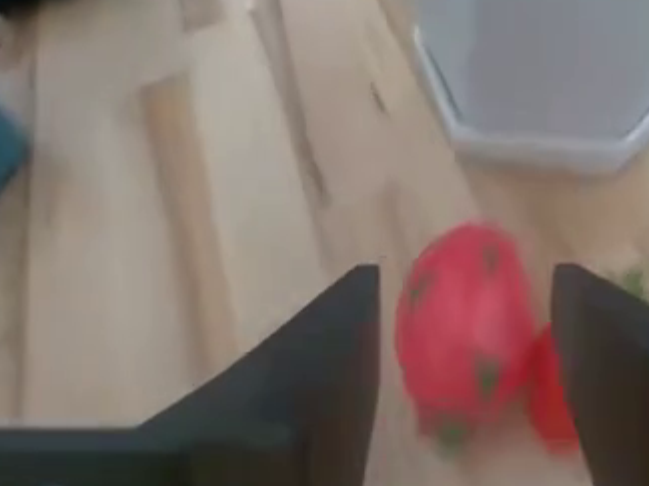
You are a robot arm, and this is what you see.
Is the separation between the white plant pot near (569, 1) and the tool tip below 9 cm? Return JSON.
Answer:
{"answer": false}
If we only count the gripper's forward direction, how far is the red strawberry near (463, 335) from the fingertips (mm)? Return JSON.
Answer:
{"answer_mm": 76}
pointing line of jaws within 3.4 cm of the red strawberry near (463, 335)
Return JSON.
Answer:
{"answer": false}
